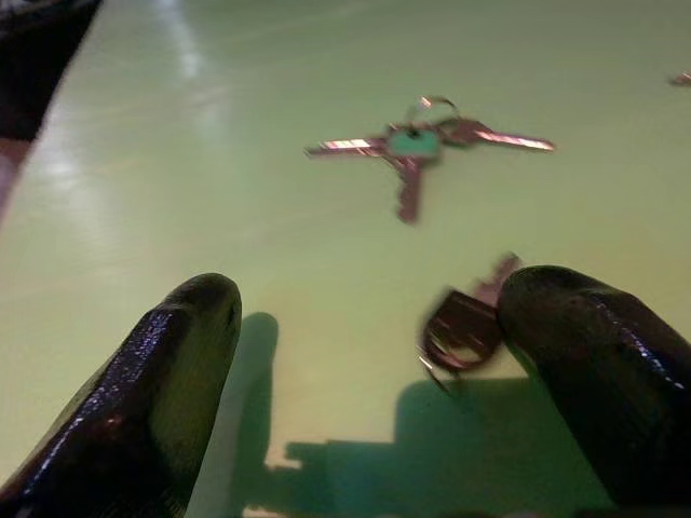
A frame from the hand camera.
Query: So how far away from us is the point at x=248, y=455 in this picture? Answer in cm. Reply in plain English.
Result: Seen from the camera, the point at x=248, y=455 lies at a depth of 10.2 centimetres.
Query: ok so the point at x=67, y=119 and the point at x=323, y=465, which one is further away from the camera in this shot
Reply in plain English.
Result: Between the point at x=67, y=119 and the point at x=323, y=465, the object deeper in the scene is the point at x=67, y=119.
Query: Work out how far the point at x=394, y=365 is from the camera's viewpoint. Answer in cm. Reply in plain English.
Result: The point at x=394, y=365 is at a depth of 11.2 centimetres.
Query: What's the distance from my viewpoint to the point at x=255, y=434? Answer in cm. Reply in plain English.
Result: The photo places the point at x=255, y=434 at a depth of 10.5 centimetres.
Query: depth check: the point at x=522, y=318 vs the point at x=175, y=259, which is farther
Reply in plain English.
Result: Between the point at x=522, y=318 and the point at x=175, y=259, the object deeper in the scene is the point at x=175, y=259.
